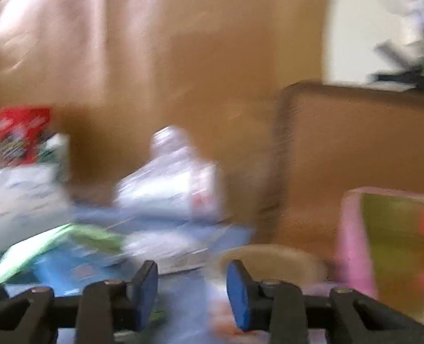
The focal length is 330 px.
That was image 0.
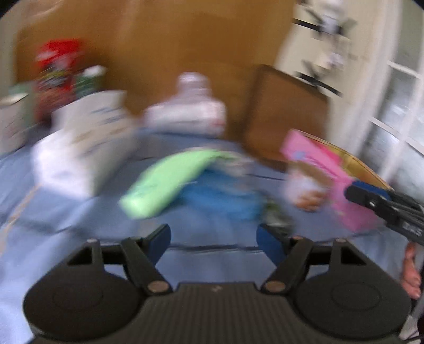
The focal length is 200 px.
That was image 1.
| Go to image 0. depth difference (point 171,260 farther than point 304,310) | 27.0 cm |
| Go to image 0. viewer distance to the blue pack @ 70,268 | 26.9 cm |
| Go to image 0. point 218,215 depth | 48.5 cm |
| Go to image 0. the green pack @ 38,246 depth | 28.8 cm |
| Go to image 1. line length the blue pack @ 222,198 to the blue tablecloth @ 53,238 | 18.8 cm |
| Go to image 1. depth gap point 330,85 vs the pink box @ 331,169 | 21.0 cm |
